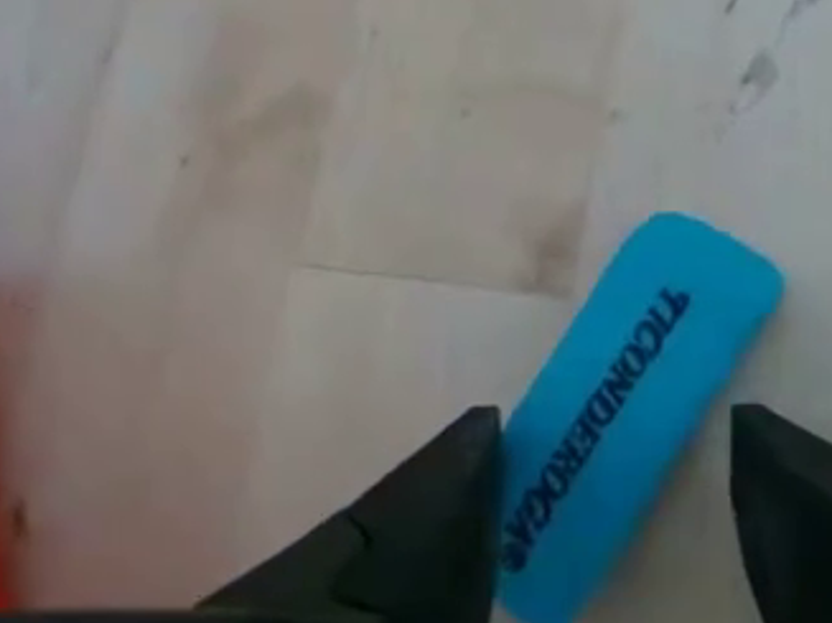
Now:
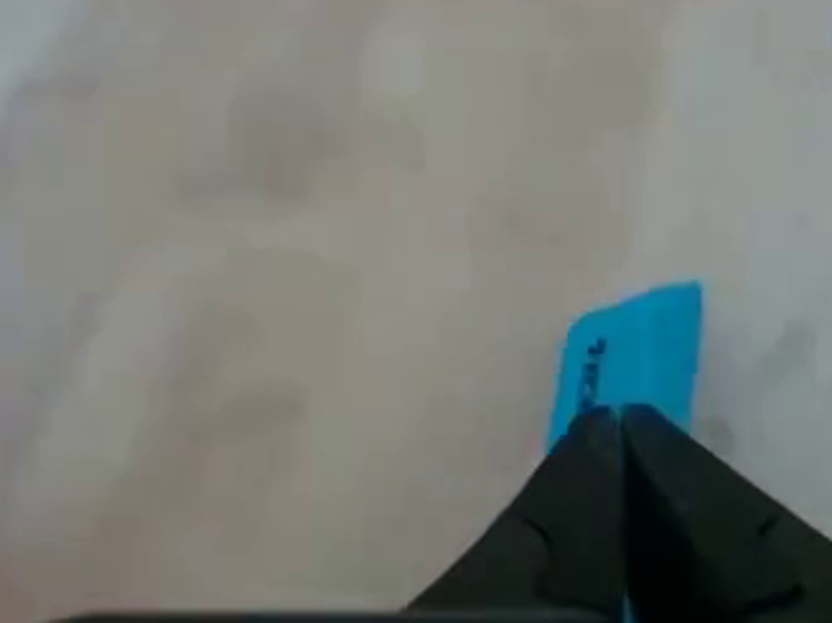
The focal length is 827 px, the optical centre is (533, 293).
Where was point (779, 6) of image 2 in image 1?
out of view
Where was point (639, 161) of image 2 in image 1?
out of view
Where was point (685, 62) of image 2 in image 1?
out of view
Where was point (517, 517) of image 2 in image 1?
on the gripper
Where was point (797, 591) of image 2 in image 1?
on the gripper
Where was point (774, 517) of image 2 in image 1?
on the gripper
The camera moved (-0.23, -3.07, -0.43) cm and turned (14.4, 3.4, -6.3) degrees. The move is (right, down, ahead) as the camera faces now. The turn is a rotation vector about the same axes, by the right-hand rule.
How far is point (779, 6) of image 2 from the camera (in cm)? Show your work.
Same point in image 1: out of view, so can't triangulate
Estimated depth: about 16.8 cm
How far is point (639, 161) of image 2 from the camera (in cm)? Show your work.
Same point in image 1: out of view, so can't triangulate
Estimated depth: about 15.5 cm
